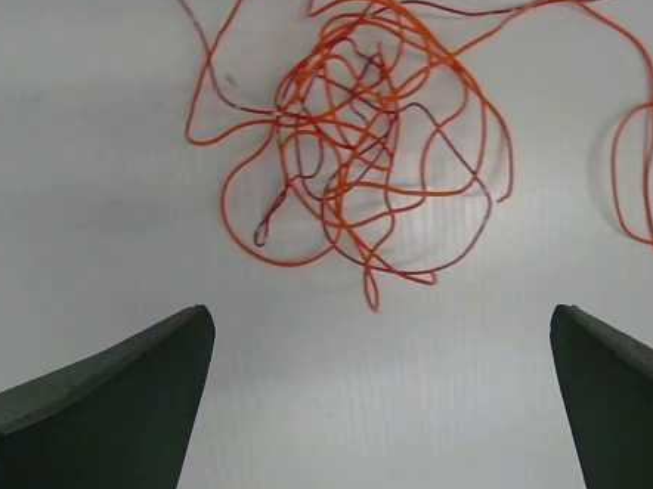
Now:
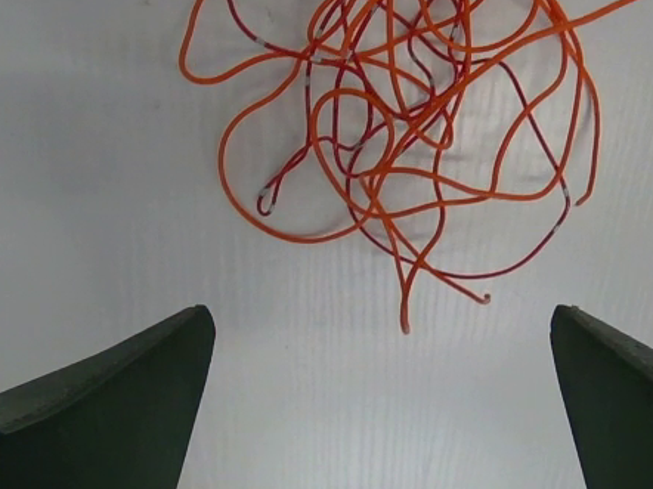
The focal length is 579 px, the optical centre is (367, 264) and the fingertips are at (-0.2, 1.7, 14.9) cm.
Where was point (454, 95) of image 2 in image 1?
[392, 136]
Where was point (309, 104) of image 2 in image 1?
[282, 155]
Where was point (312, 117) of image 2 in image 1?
[285, 164]
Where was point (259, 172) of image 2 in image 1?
[253, 215]
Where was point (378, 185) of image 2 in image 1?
[340, 203]
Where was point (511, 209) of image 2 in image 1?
[448, 213]
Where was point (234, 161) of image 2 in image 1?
[233, 207]
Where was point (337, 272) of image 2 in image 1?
[323, 289]
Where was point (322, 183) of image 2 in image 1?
[302, 215]
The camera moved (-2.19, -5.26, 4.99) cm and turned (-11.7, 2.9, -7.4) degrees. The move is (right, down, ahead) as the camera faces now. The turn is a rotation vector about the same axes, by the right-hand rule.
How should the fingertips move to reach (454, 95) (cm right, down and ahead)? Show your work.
Match in image 1: (392, 136)
Lens distortion: small
With the camera's turn undone = (392, 136) rotated by (11.7, -2.9, 7.4) degrees = (389, 8)
Parallax in y = 8 − 95 = -87 px
Pixels from centre = 8 − 264 = -256 px
Depth = (focal length × move down − pixels from centre × move ahead) ÷ parallax = (579 × (-5.26) − (-256) × 4.99) ÷ (-87) = (-3045.54 − (-1277.44)) ÷ (-87) = -1768.1 ÷ (-87) = 20.3 cm
Right of the camera = (x − centre x) × depth ÷ focal length = (454 − 367) × 20.3 ÷ 579 = 3.1 cm
Down from the camera = (y − centre y) × depth ÷ focal length = (95 − 264) × 20.3 ÷ 579 = -5.9 cm
Offset = (right, down, depth) − fingertips = (3.1, -5.9, 20.3) − (-0.2, 1.7, 14.9) = (3.3, -7.6, 5.4) cm
Would closing now pinch that exact spot? no
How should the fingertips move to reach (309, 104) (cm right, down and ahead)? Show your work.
Match in image 1: (282, 155)
Lens distortion: small
With the camera's turn undone = (282, 155) rotated by (11.7, -2.9, 7.4) degrees = (269, 11)
Parallax in y = 11 − 104 = -93 px
Pixels from centre = 11 − 264 = -253 px
Depth = (focal length × move down − pixels from centre × move ahead) ÷ parallax = (579 × (-5.26) − (-253) × 4.99) ÷ (-93) = (-3045.54 − (-1262.47)) ÷ (-93) = -1783.07 ÷ (-93) = 19.2 cm
Right of the camera = (x − centre x) × depth ÷ focal length = (309 − 367) × 19.2 ÷ 579 = -1.9 cm
Down from the camera = (y − centre y) × depth ÷ focal length = (104 − 264) × 19.2 ÷ 579 = -5.3 cm
Offset = (right, down, depth) − fingertips = (-1.9, -5.3, 19.2) − (-0.2, 1.7, 14.9) = (-1.7, -7.0, 4.3) cm
Would closing now pinch that exact spot? no
